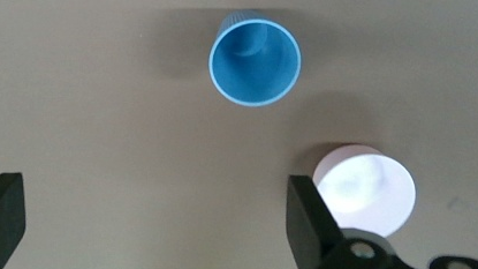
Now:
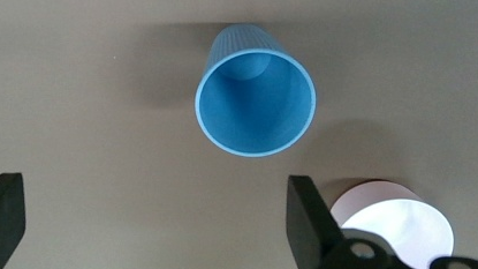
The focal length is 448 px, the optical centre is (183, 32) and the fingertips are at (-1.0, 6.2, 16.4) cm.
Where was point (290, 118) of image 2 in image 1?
[281, 76]
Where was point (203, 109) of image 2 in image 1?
[214, 66]
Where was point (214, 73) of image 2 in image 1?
[223, 40]
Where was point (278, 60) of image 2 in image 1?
[274, 32]
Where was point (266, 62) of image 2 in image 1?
[264, 39]
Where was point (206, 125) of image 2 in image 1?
[215, 77]
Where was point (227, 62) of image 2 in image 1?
[234, 31]
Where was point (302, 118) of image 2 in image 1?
[290, 75]
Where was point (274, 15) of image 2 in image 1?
[274, 5]
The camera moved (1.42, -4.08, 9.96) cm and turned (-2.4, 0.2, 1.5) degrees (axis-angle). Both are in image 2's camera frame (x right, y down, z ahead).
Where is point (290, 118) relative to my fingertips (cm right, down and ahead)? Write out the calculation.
Same point in image 1: (281, 76)
Lens distortion: small
Without the rotation = (281, 76) rotated by (2.4, -0.2, -1.5) degrees = (280, 55)
Disparity in y = 55 - 118 = -63 px
Pixels from centre = 55 - 32 = 23 px
Depth = (focal length × move down - pixels from centre × move ahead) / disparity = (448 × (-4.08) - 23 × 9.96) / (-63) = (-1827.84 - 229.08) / (-63) = -2056.92 / (-63) = 32.6 cm
Right of the camera = (x - centre x) × depth / focal length = (290 - 183) × 32.6 / 448 = 7.8 cm
Down from the camera = (y - centre y) × depth / focal length = (118 - 32) × 32.6 / 448 = 6.3 cm
Offset = (right, down, depth) - fingertips = (7.8, 6.3, 32.6) - (-1.0, 6.2, 16.4) = (8.8, 0.1, 16.2) cm
Would closing now pinch that exact spot? no
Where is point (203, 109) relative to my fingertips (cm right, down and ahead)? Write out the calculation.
Same point in image 1: (214, 66)
Lens distortion: small
Without the rotation = (214, 66) rotated by (2.4, -0.2, -1.5) degrees = (213, 46)
Disparity in y = 46 - 109 = -63 px
Pixels from centre = 46 - 32 = 14 px
Depth = (focal length × move down - pixels from centre × move ahead) / disparity = (448 × (-4.08) - 14 × 9.96) / (-63) = (-1827.84 - 139.44) / (-63) = -1967.28 / (-63) = 31.2 cm
Right of the camera = (x - centre x) × depth / focal length = (203 - 183) × 31.2 / 448 = 1.4 cm
Down from the camera = (y - centre y) × depth / focal length = (109 - 32) × 31.2 / 448 = 5.4 cm
Offset = (right, down, depth) - fingertips = (1.4, 5.4, 31.2) - (-1.0, 6.2, 16.4) = (2.4, -0.8, 14.8) cm
Would closing now pinch that exact spot? no
